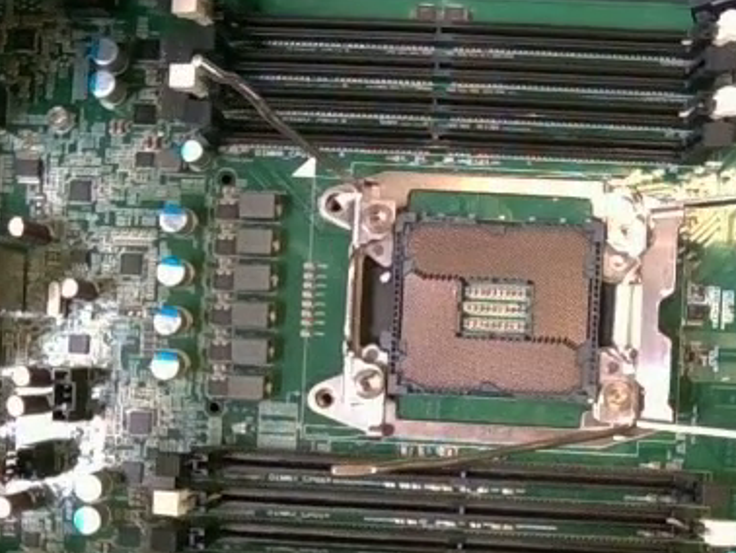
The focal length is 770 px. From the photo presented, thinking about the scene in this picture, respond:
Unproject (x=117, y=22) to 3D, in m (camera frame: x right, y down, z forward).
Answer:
(-0.074, -0.075, 0.237)

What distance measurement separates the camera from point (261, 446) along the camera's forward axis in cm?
22.0

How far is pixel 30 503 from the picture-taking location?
0.220 meters

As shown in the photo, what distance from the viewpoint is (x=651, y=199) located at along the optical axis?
0.218 metres

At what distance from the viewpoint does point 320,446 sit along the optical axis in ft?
0.719

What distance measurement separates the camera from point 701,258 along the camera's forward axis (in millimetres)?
219

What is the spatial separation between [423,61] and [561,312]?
8.2 centimetres

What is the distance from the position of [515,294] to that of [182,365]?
9.8cm

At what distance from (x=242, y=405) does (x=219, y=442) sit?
13 mm

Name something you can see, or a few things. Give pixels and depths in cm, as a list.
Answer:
- bare silver-framed CPU socket (489, 294): 22.0 cm

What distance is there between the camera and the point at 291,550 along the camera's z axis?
0.710ft

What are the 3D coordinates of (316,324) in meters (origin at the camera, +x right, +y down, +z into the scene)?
(-0.015, 0.014, 0.223)

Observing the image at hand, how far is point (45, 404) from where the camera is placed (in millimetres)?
221

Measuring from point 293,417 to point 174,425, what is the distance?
0.035m

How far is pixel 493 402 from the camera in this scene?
21.7 centimetres
